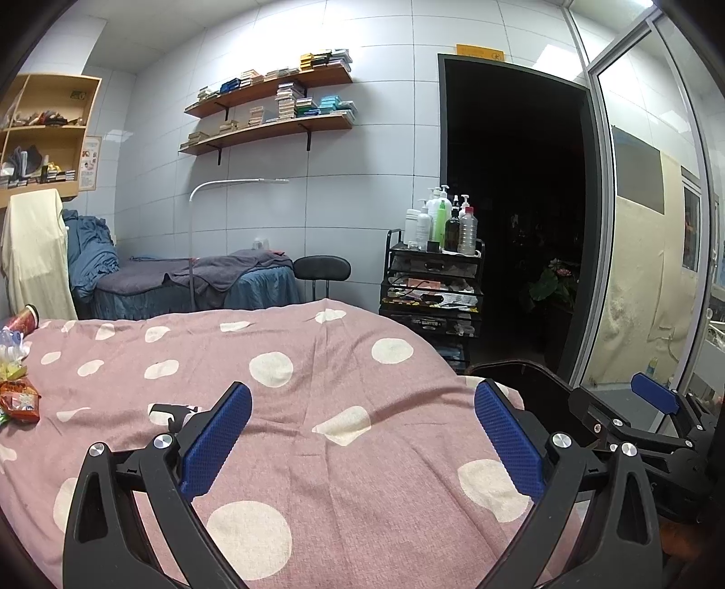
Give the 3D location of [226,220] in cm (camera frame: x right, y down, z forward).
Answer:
(-90.3, -54.9, 162.6)

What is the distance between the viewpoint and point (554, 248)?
2.31 m

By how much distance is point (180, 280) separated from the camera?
927 millimetres

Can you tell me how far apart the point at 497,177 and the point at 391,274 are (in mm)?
2154

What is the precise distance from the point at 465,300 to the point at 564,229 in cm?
230.5

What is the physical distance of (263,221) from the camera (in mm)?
1573

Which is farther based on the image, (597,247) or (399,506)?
(597,247)

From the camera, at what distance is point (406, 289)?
902 mm

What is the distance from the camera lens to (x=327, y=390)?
1.279ft

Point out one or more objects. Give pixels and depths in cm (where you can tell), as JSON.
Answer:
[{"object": "pink spotted bedspread", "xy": [317, 394], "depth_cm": 38.3}, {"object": "yellow-green packet", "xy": [12, 372]}, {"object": "red snack wrapper", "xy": [18, 401]}, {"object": "red cup", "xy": [25, 317]}]

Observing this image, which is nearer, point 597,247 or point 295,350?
point 295,350

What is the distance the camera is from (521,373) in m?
0.53

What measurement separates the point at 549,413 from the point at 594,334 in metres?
1.27

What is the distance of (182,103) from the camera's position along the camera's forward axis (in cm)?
146.0

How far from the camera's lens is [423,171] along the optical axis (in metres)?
1.30

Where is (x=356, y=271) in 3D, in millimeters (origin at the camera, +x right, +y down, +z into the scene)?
(-36, -178, 1526)

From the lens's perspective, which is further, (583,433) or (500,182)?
(500,182)

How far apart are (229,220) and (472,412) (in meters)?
1.80
